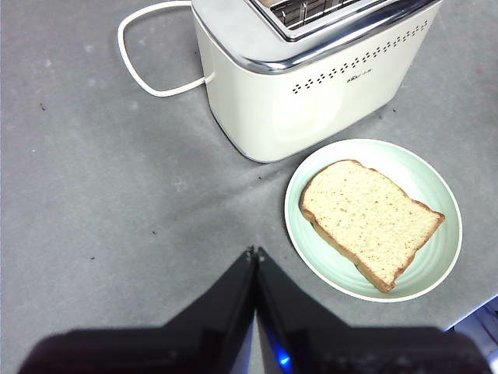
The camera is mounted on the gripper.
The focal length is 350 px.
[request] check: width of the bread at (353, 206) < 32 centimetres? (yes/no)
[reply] Yes
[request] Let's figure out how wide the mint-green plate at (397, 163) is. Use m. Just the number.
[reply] 0.20
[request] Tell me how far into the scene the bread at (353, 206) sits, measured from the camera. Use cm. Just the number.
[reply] 41
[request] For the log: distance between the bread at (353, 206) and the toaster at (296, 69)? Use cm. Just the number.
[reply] 18
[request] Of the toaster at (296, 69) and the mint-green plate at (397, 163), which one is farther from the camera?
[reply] mint-green plate
